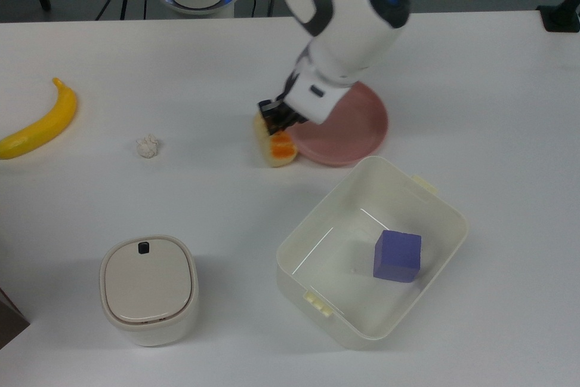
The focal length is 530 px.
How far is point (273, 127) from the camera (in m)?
0.922
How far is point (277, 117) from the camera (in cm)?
90.2
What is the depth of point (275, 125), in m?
0.906
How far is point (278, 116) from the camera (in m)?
0.891
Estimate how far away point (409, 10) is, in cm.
64.5
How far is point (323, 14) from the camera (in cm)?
66.9
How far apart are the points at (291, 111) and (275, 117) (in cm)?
5.3
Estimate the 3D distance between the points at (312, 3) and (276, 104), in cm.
20.0
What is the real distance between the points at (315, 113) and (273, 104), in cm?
12.6
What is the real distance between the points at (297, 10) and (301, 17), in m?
0.010
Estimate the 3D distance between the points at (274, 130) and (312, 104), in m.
0.197
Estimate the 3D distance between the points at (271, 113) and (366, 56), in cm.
21.6
